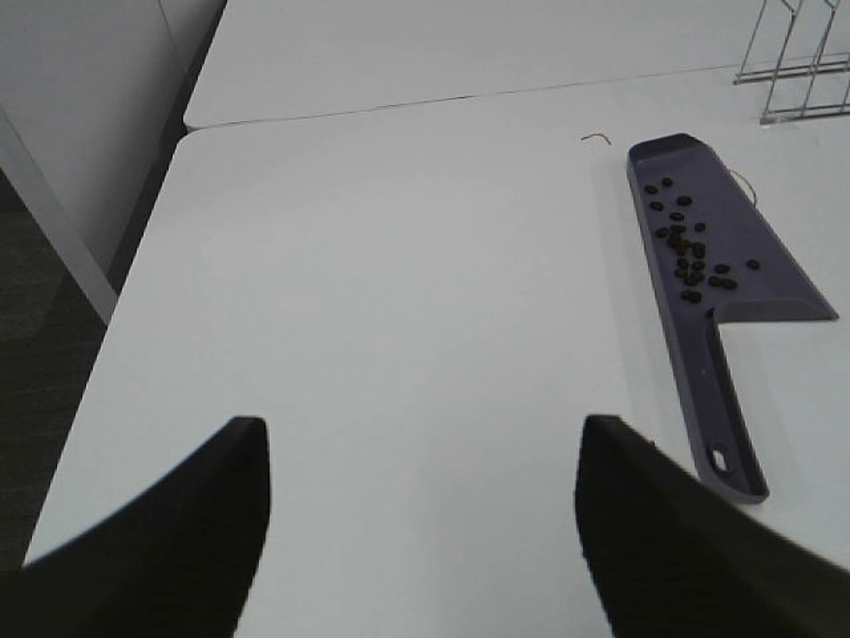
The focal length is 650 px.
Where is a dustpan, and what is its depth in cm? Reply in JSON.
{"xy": [744, 273], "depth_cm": 46.4}
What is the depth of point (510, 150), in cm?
59.5
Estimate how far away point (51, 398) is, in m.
1.435
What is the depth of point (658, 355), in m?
0.431
